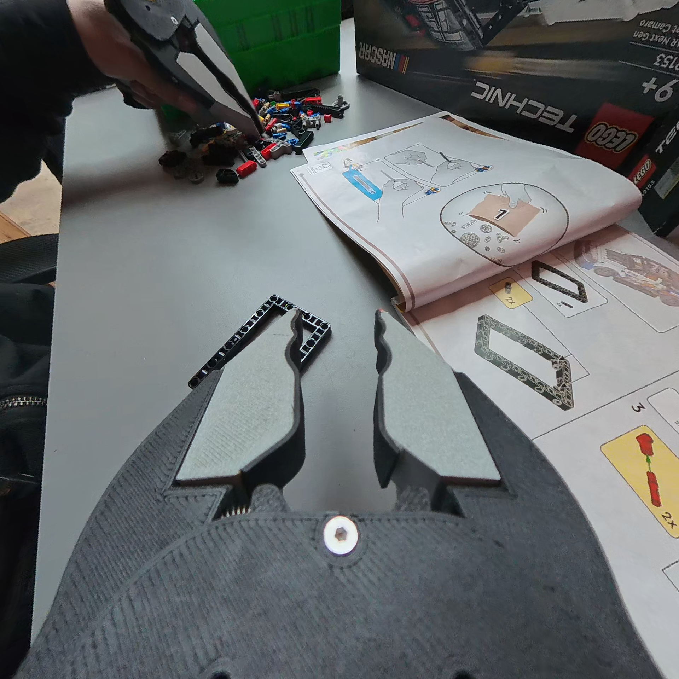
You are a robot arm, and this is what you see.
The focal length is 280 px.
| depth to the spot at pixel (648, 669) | 4 cm |
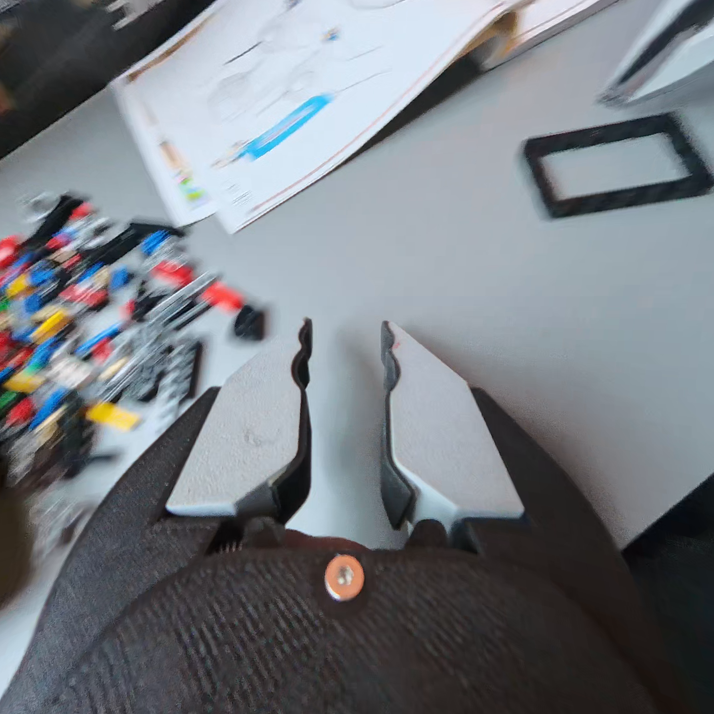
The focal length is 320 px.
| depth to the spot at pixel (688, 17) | 17 cm |
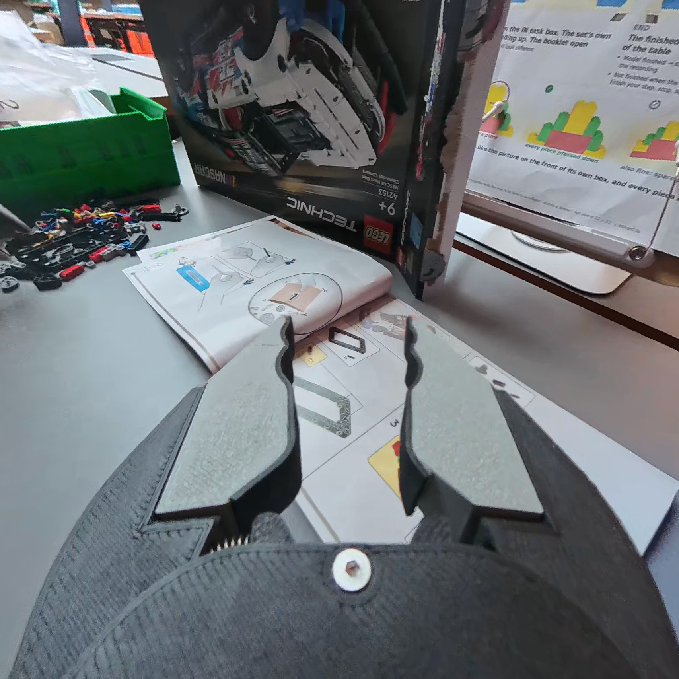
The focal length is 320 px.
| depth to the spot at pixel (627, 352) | 29 cm |
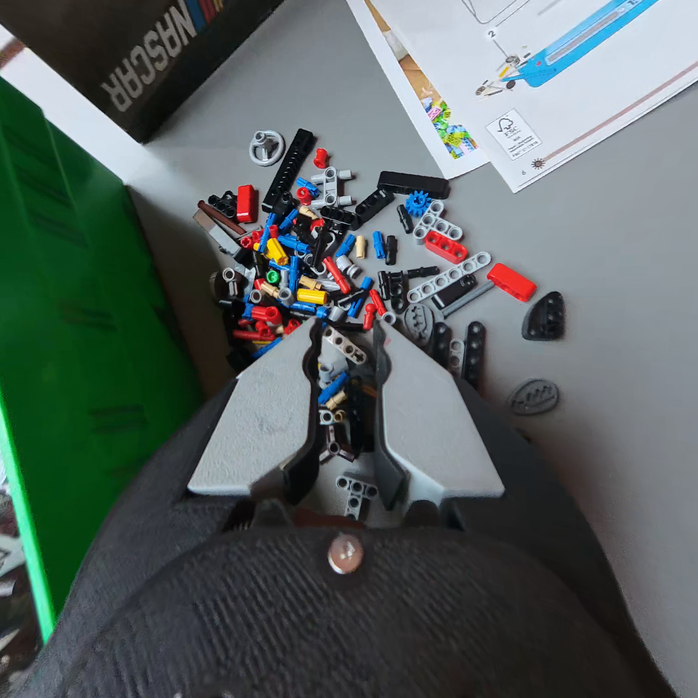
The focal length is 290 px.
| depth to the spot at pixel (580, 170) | 15 cm |
